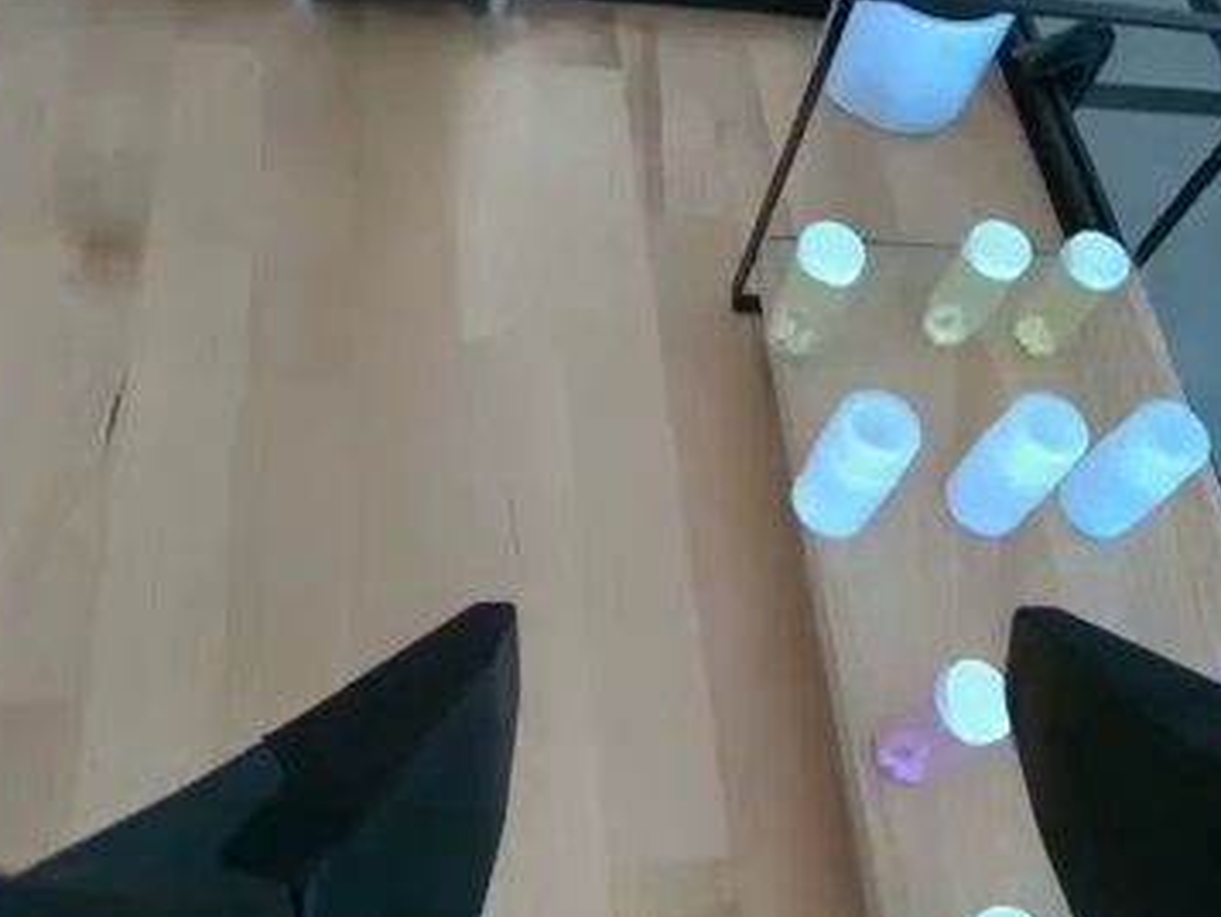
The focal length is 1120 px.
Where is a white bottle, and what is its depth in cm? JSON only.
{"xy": [1027, 449], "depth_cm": 41.2}
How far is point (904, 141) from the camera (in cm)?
64.1
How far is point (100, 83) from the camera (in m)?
0.554
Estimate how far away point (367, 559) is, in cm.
45.3
